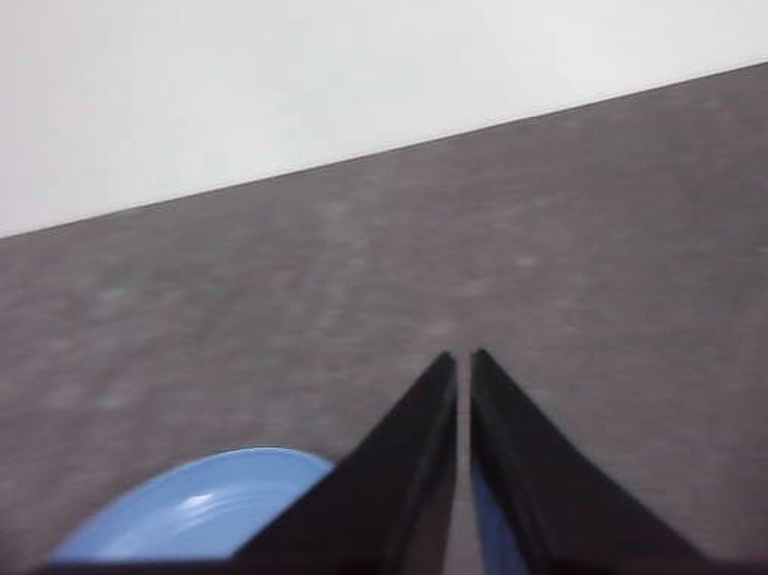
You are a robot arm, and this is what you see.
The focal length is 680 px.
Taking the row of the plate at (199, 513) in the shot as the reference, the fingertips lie above it.
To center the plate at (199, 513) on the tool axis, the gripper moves 14.4 centimetres to the left and 22.2 centimetres down.
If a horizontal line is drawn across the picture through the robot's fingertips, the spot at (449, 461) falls below it.
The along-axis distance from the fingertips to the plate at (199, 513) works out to 19.0 centimetres.
